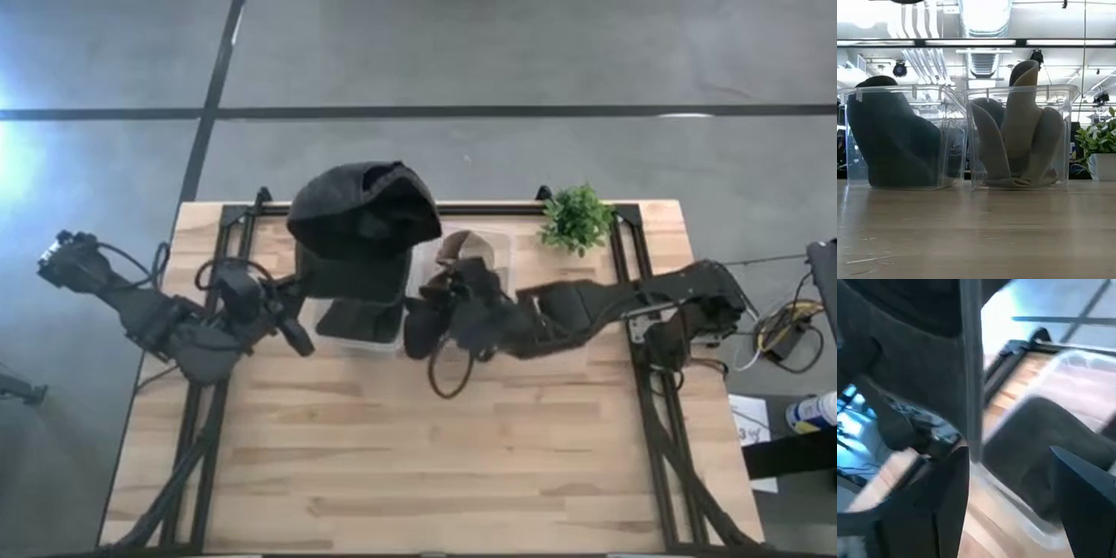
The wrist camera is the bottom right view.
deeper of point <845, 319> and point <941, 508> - Point <845, 319>
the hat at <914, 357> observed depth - 7.6 inches
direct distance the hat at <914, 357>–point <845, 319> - 2.3 inches
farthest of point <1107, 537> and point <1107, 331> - Point <1107, 331>
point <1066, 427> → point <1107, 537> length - 11.0 inches
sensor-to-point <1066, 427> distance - 12.9 inches
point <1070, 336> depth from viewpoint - 70.6 inches
